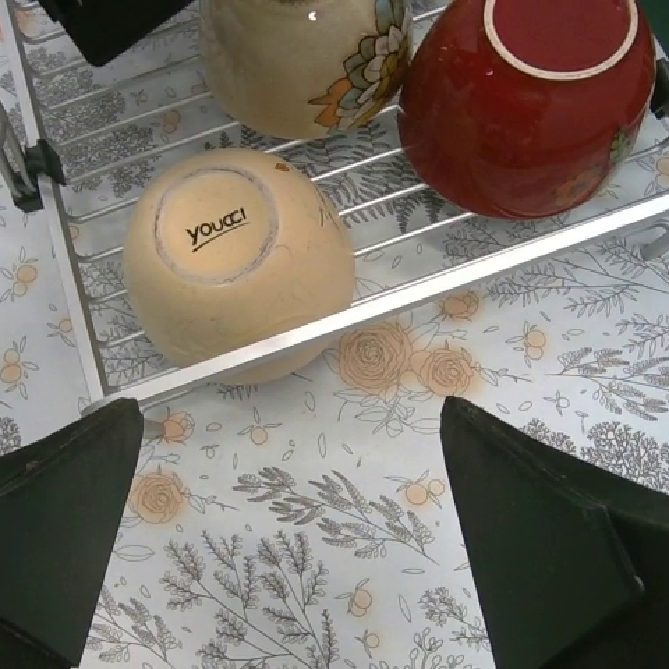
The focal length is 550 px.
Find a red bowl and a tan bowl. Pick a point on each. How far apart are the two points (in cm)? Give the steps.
Red bowl: at (524, 101), depth ~ 21.8 cm
Tan bowl: at (240, 250), depth ~ 20.7 cm
Offset across the image ~ 12.9 cm
Depth offset = 21.8 - 20.7 = 1.1 cm
Distance = sqrt(offset across the image**2 + depth offset**2) = sqrt(12.9**2 + 1.1**2) = 12.9 cm
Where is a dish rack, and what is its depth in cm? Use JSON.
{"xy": [103, 126], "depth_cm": 34.7}
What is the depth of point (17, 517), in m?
0.084
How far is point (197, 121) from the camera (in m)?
0.342
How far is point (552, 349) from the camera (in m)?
0.297
